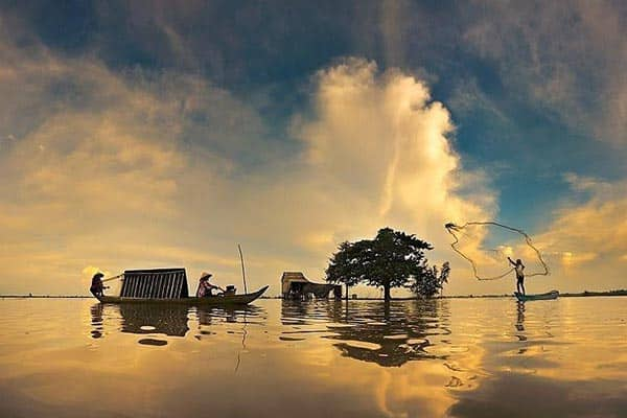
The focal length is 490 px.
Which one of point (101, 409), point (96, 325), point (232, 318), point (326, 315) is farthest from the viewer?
point (326, 315)

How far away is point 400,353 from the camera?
724 cm

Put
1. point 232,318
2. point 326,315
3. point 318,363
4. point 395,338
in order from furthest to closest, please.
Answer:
1. point 326,315
2. point 232,318
3. point 395,338
4. point 318,363

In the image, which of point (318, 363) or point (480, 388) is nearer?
point (480, 388)

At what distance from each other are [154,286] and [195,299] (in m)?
5.77

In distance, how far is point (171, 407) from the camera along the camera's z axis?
14.1 ft

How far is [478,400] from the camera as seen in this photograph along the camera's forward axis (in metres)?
4.45

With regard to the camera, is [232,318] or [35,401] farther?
[232,318]

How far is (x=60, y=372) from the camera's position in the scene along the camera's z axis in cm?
589

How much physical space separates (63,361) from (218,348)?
224cm

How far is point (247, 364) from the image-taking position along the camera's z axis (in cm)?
640

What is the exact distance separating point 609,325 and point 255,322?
9.61m

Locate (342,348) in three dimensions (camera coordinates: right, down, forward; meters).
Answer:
(0.46, 2.25, 7.93)

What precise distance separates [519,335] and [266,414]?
24.6 feet

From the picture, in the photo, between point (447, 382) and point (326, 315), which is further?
point (326, 315)

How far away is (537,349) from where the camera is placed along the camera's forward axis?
306 inches

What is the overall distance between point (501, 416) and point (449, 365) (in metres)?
2.26

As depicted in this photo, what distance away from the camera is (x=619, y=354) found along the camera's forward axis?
7391 millimetres

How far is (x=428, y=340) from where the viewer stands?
9133mm

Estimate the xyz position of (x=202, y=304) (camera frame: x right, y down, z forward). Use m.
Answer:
(-6.05, 5.20, 26.73)

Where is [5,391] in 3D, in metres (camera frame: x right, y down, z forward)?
(-3.08, 1.82, 4.92)

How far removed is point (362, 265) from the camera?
5244cm

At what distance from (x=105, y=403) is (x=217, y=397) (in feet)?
3.23
